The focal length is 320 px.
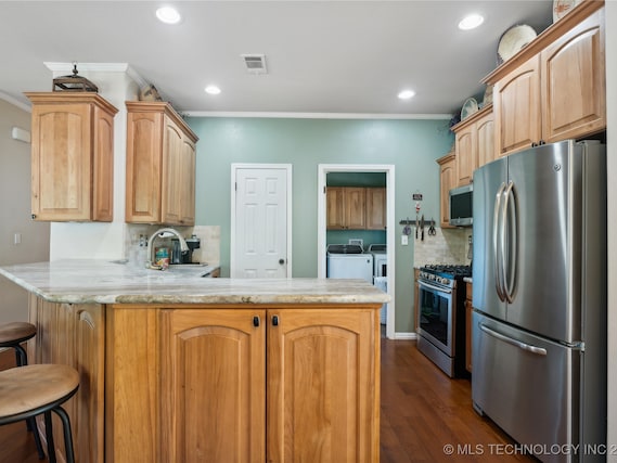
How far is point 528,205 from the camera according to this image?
1.82 m

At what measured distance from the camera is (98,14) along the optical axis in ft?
6.76

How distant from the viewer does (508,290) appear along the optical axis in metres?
1.94

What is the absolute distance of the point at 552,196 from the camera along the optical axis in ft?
5.53

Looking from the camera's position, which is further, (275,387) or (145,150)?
(145,150)

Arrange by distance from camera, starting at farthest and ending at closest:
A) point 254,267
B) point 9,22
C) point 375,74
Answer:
point 254,267 > point 375,74 > point 9,22

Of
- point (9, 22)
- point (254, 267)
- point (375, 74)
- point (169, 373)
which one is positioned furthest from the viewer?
point (254, 267)

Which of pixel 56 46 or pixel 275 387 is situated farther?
pixel 56 46

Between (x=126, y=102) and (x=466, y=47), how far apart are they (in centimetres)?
282

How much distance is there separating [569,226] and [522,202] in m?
0.28

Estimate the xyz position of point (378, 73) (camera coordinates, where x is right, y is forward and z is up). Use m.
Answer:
(0.62, 2.90, 1.41)

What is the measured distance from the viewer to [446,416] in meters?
2.26

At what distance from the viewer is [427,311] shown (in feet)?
11.3

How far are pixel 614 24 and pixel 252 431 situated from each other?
238 centimetres

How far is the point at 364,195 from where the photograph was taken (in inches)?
237

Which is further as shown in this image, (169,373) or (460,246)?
(460,246)

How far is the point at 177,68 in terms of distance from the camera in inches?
109

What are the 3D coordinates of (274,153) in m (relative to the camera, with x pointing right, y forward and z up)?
(-0.41, 3.83, 0.93)

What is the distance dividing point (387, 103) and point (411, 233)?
1.51 metres

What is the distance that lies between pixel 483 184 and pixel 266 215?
233 centimetres

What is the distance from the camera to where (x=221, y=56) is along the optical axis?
2.58 m

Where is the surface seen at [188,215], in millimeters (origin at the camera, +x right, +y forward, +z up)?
(-1342, 3516, 181)

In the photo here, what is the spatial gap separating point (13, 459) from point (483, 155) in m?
3.88
